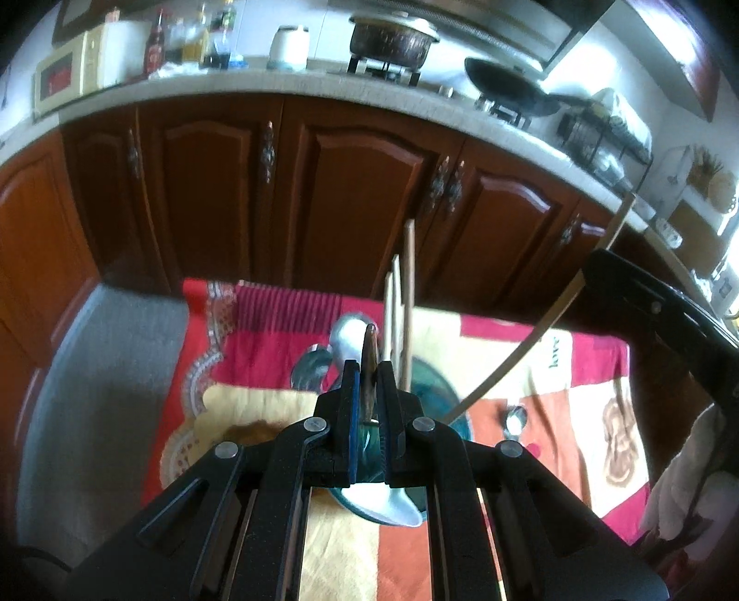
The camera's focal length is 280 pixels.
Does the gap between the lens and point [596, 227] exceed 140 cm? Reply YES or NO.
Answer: NO
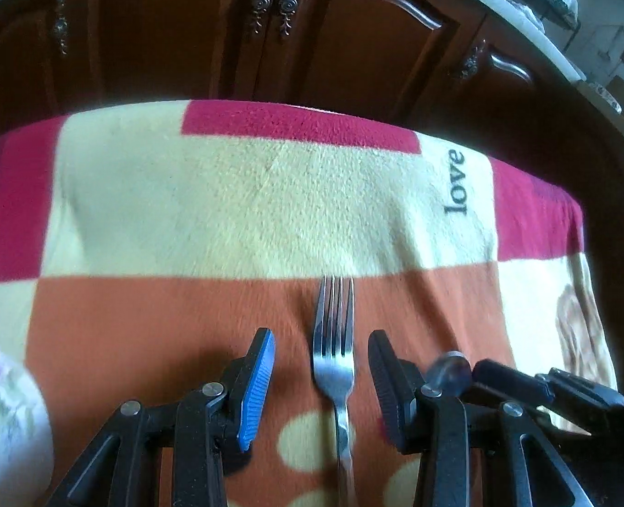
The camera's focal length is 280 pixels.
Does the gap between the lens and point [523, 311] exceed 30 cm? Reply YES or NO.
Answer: NO
